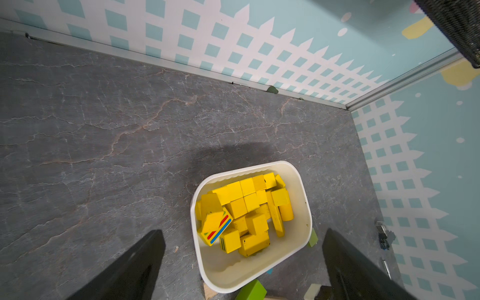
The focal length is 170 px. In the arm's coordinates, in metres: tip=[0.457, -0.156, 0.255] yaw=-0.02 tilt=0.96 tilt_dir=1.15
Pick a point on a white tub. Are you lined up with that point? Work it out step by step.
White tub: pixel (227, 271)
Going straight down, the gripper lands at: (174, 225)
Error right in the picture ≈ 0.093 m
Error up in the picture ≈ -0.068 m
Picture right, in the arm's axes = (cos(yaw), sin(yaw)) = (cos(-0.02), sin(-0.02)) = (1.000, -0.020)
Picture up, in the arm's axes = (-sin(yaw), cos(yaw)) = (0.020, 1.000)
Move = error right * picture right + error up * picture up = 0.093 * (1.000, -0.020) + (-0.068) * (0.020, 1.000) = (0.092, -0.070) m
Target = tip + move = (0.457, -0.156) + (0.092, -0.070) = (0.549, -0.226) m
Distance to move = sqrt(0.092^2 + (-0.070)^2) = 0.116 m
Lined up (within 0.02 m)? 0.116 >= 0.02, so no
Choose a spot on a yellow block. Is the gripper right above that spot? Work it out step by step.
Yellow block: pixel (254, 243)
Going straight down, the gripper lands at: (174, 225)
Error right in the picture ≈ 0.141 m
Error up in the picture ≈ -0.030 m
Picture right, in the arm's axes = (cos(yaw), sin(yaw)) = (cos(-0.02), sin(-0.02)) = (1.000, -0.020)
Picture up, in the arm's axes = (-sin(yaw), cos(yaw)) = (0.020, 1.000)
Move = error right * picture right + error up * picture up = 0.141 * (1.000, -0.020) + (-0.030) * (0.020, 1.000) = (0.140, -0.033) m
Target = tip + move = (0.457, -0.156) + (0.140, -0.033) = (0.597, -0.189) m
Distance to move = sqrt(0.140^2 + (-0.033)^2) = 0.144 m
Lined up (within 0.02 m)? 0.144 >= 0.02, so no
